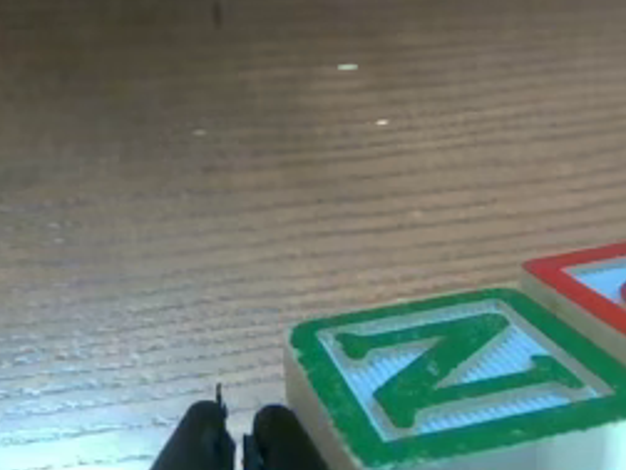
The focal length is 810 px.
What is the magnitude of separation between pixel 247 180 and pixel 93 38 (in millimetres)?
53

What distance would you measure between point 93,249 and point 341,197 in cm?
6.7

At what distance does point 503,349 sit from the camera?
0.295 feet

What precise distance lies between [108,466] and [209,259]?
2.22 inches

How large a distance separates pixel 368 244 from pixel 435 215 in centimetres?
2.2

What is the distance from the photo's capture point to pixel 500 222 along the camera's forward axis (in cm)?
23.5

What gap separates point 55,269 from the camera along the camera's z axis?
19.4 centimetres

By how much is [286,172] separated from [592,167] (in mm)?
95

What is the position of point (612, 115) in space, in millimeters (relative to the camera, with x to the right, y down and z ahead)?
(89, -36, 247)

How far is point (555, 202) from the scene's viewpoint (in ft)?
0.791

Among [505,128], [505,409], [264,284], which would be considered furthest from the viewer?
[505,128]

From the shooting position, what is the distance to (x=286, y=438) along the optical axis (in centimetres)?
8.4

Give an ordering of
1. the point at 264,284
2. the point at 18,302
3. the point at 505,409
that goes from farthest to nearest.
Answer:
the point at 264,284
the point at 18,302
the point at 505,409

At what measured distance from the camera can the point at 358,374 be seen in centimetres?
8.6

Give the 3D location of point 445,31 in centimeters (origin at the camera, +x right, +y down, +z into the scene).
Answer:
(3.7, -5.8, 22.8)

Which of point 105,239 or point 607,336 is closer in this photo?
point 607,336

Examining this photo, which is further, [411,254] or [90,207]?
[411,254]

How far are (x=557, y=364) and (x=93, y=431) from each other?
0.142 metres

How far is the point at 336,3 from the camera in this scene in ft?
0.711

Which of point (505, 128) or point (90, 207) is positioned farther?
point (505, 128)

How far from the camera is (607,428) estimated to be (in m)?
0.077

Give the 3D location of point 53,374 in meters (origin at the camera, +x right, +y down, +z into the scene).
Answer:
(-0.063, 0.034, 0.195)

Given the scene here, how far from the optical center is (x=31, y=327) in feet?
0.633
